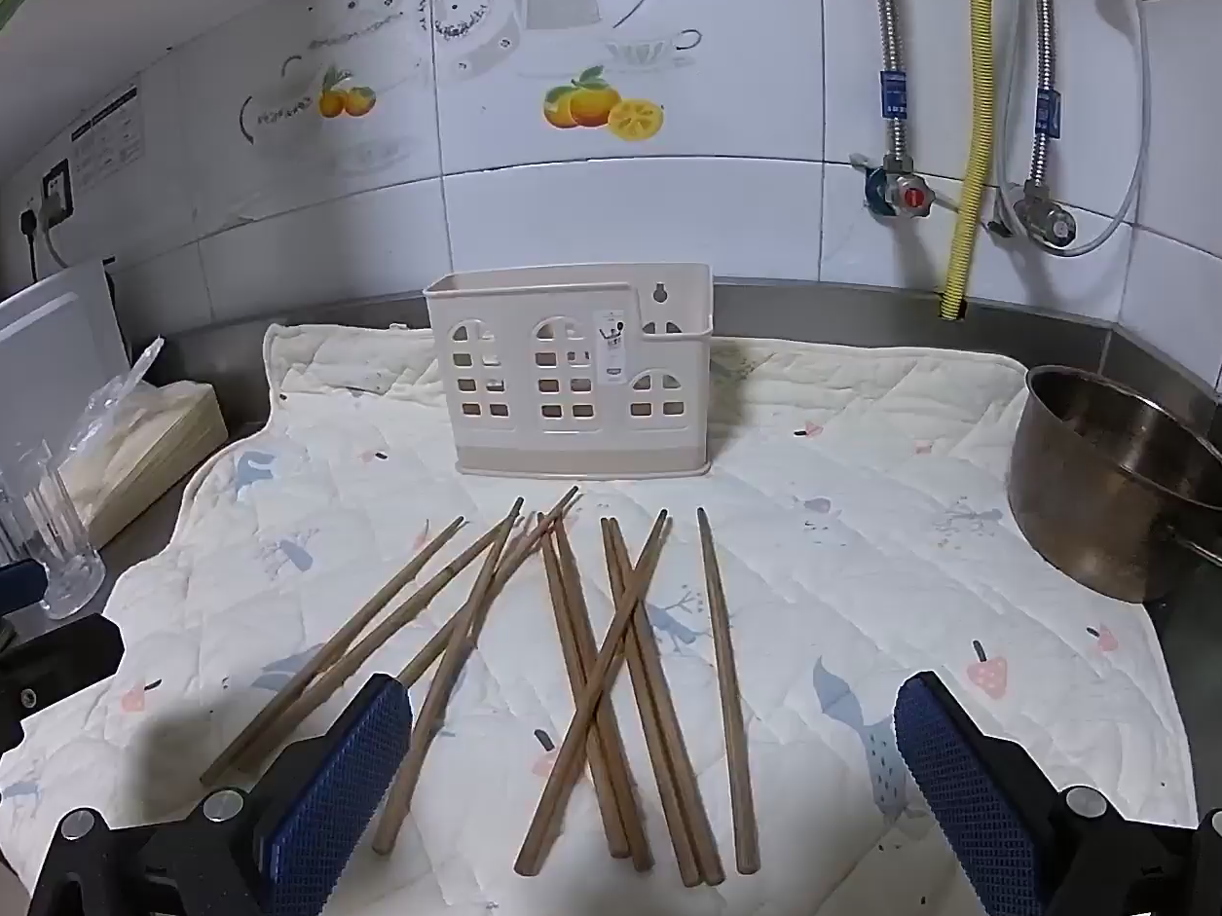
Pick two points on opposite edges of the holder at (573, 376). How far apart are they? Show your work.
Actual span ≈ 15.5 cm
Opposite edges: (570, 267), (570, 476)
Span in the image = 476 − 267 = 209 px
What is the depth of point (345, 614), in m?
0.320
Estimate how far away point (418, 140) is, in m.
0.437
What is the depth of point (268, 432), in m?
0.508
